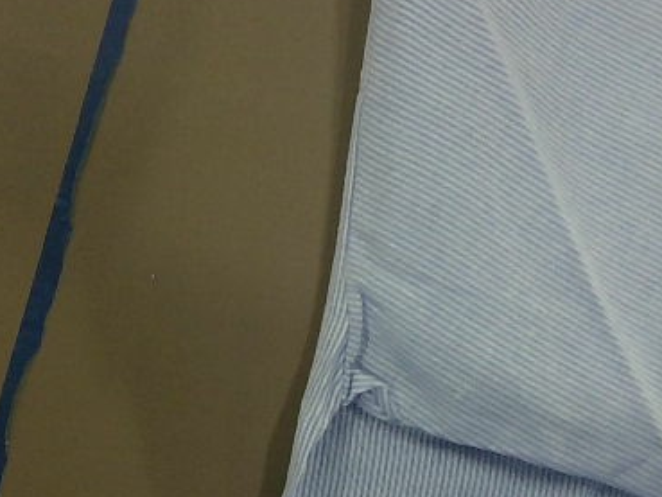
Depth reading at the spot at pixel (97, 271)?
Around 32.1 cm.

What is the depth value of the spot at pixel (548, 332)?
Around 32.2 cm.

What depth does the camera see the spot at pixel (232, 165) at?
Around 32.9 cm.

